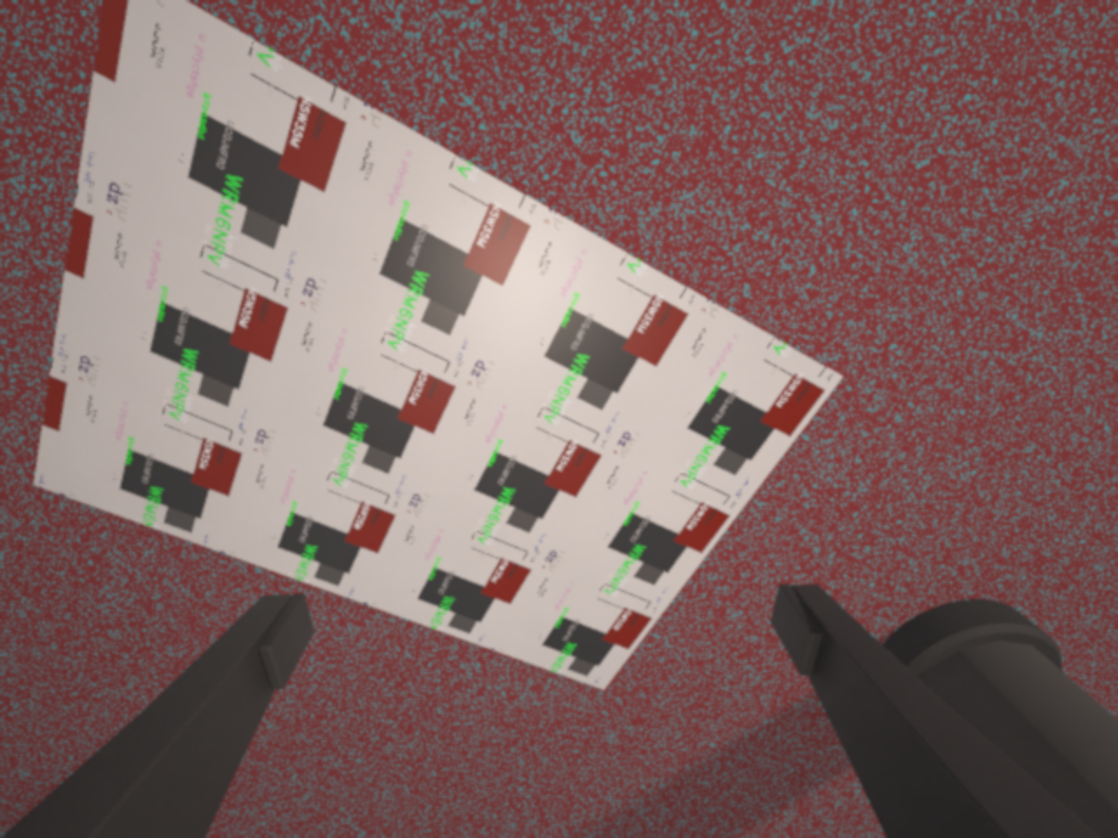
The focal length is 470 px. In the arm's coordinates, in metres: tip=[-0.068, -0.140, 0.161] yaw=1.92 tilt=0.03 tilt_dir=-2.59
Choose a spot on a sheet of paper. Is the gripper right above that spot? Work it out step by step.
Sheet of paper: at (388, 360)
Going straight down, the gripper lands at: (545, 421)
Offset right in the image ≈ -0.065 m
Offset up in the image ≈ 0.028 m
Image right, in the arm's axes = (cos(yaw), sin(yaw)) = (cos(1.92), sin(1.92)) = (-0.342, 0.940)
Image up, in the arm's axes = (-sin(yaw), cos(yaw)) = (-0.940, -0.342)
Move = offset right × image right + offset up × image up = -0.065 × (-0.342, 0.940) + 0.028 × (-0.940, -0.342) = (-0.004, -0.071) m
New position = tip + move = (-0.068, -0.140) + (-0.004, -0.071) = (-0.072, -0.211) m
Distance to move = √((-0.004)² + (-0.071)²) = 0.071 m
Lined up (within 0.02 m)? 0.071 ≥ 0.02, so no
